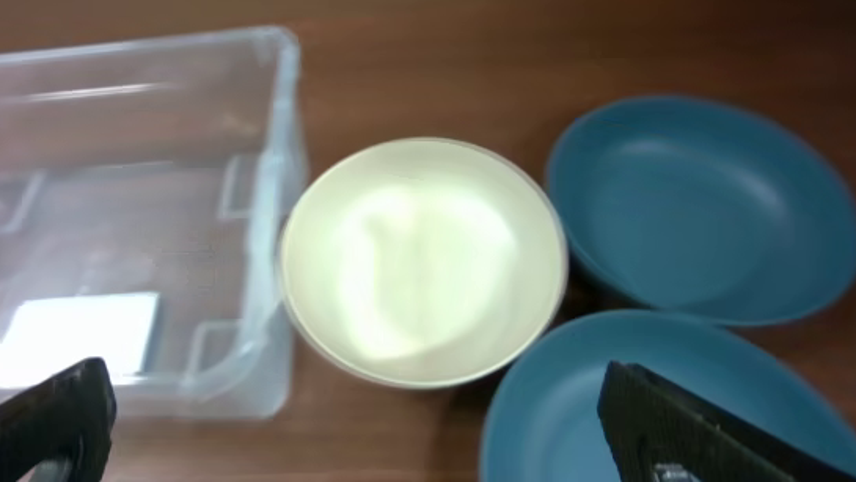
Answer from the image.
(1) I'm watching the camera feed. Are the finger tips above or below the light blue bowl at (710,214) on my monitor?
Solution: In the photo, the finger tips are below the light blue bowl at (710,214).
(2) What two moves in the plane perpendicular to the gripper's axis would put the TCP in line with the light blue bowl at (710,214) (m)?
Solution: Shift 0.270 m to the right and 0.108 m down.
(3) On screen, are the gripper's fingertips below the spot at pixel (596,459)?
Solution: No.
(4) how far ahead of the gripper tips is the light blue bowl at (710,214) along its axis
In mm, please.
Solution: 291 mm ahead.
